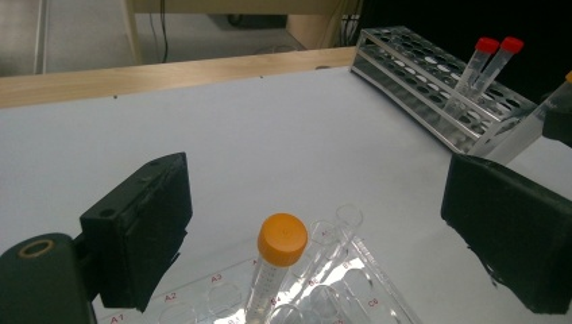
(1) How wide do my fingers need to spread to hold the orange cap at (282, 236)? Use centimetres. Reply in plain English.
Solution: The orange cap at (282, 236) is approximately 1.9 cm in width.
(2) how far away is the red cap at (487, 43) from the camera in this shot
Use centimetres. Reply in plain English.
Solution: In this image, the depth of the red cap at (487, 43) is roughly 32.8 cm.
